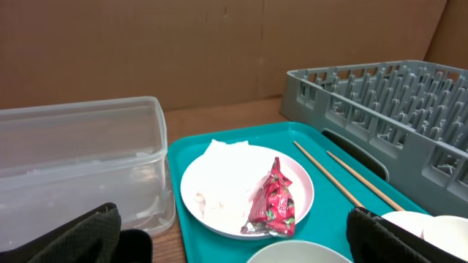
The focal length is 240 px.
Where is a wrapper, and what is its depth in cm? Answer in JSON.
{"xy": [272, 220], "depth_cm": 25.6}
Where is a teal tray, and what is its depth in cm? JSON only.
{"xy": [320, 229], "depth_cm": 29.6}
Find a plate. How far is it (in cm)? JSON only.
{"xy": [301, 188], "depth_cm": 34.5}
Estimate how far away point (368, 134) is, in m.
0.386
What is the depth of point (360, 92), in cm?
64.9
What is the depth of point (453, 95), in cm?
53.4
